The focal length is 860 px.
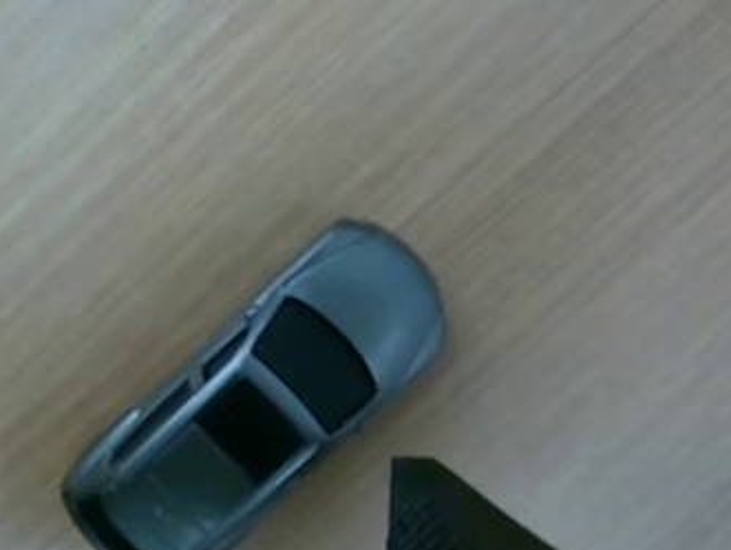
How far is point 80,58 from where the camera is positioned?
5.45 inches

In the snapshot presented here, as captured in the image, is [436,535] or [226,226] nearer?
[436,535]

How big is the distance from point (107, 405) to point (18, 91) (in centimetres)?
5.5

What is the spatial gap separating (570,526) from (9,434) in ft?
0.317

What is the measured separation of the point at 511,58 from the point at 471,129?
0.045 ft

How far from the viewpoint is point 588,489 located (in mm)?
152

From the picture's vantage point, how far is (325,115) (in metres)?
0.144

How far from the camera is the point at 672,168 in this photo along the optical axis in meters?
0.152

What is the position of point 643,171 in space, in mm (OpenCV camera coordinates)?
(46, -18, 152)

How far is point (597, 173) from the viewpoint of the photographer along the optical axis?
15.1 centimetres

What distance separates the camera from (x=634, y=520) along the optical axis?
15.3cm

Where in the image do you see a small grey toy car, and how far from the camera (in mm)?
[259,398], 123 mm

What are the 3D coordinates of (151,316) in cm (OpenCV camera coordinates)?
(-3.6, 0.7, 14.1)

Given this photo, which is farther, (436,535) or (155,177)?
(155,177)

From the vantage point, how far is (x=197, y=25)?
5.55 inches

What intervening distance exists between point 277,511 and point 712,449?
0.075 metres

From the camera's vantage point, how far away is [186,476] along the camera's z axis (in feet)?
0.400
